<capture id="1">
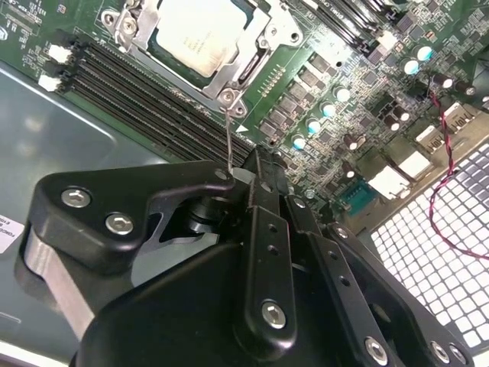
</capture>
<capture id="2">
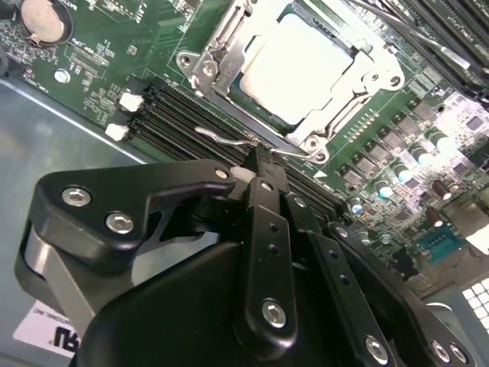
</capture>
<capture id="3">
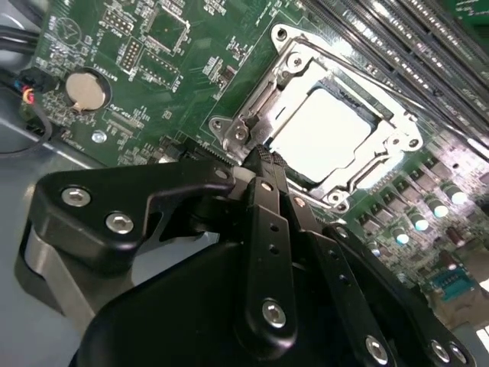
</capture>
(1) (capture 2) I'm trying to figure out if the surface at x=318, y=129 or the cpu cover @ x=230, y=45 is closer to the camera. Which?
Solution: Looks like the cpu cover @ x=230, y=45.
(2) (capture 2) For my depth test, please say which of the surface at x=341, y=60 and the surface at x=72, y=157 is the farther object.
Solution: The surface at x=72, y=157 is the farther one.
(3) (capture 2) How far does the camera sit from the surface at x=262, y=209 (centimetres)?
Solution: 9.9 cm.
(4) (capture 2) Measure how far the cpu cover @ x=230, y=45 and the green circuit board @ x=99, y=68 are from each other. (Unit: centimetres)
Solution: ~7.3 cm
